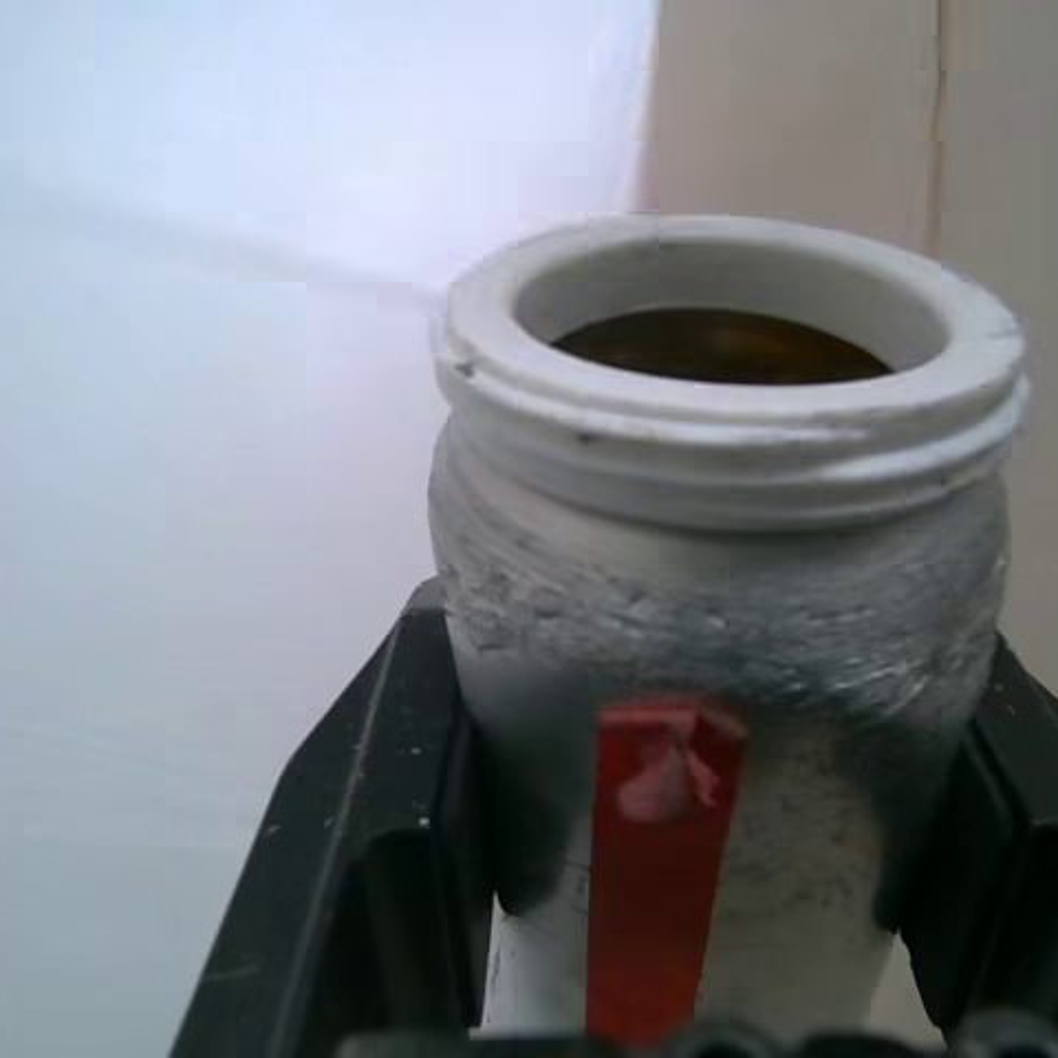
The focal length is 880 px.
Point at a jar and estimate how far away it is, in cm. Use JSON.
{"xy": [776, 552], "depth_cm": 5.4}
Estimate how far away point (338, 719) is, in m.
0.07
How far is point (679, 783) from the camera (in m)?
0.06
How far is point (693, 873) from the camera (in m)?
0.06
